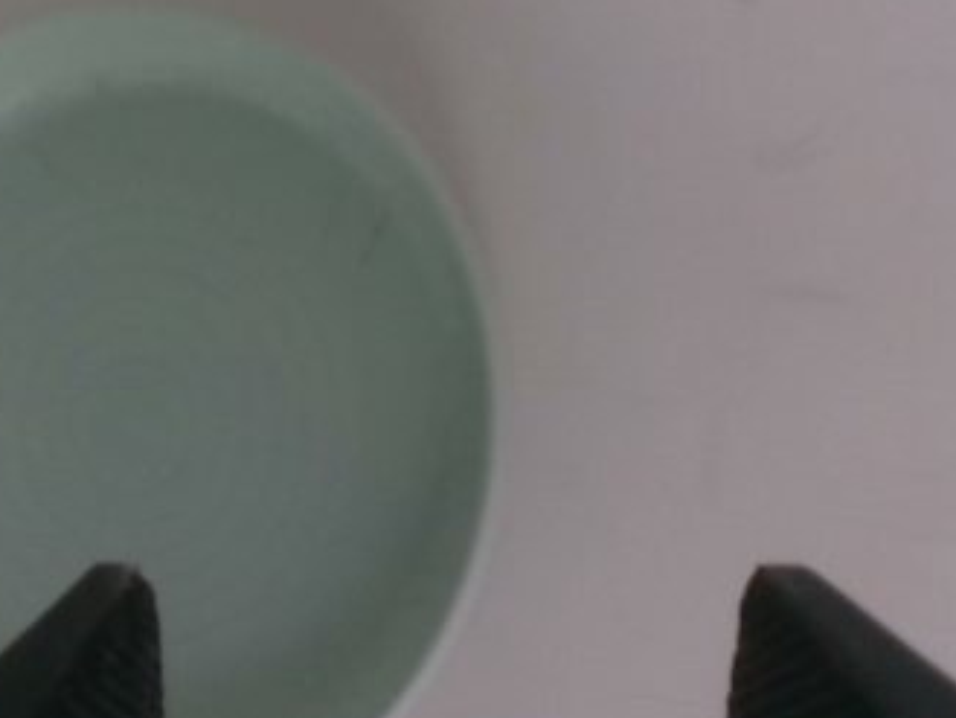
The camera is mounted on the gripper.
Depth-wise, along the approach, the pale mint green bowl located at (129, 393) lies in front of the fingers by 0.192 meters.
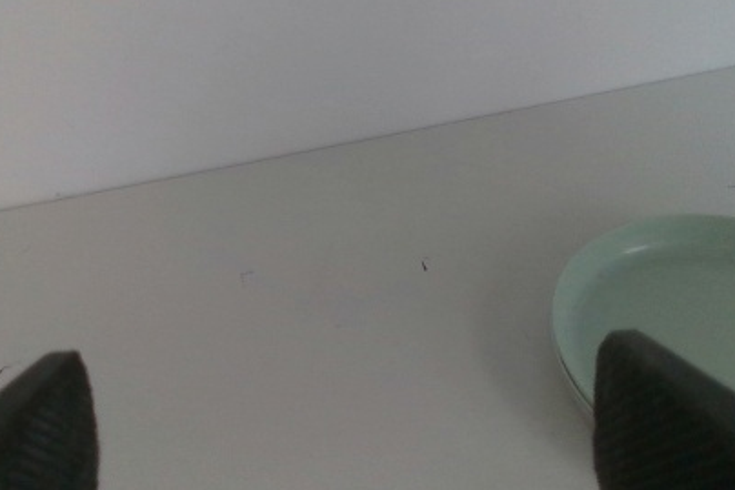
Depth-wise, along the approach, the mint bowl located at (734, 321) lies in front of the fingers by 0.331 meters.
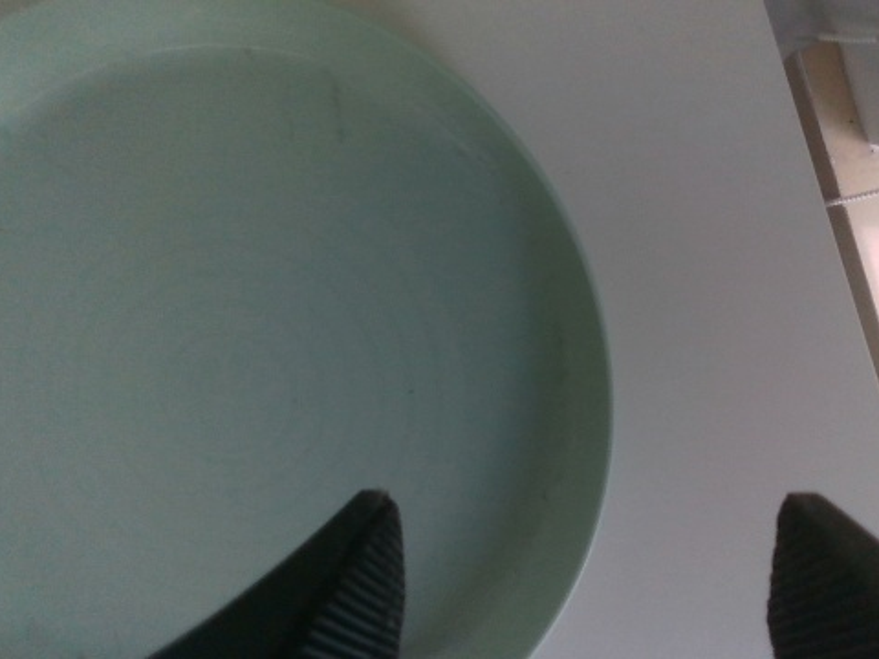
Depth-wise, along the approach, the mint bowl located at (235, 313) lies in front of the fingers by 0.085 meters.
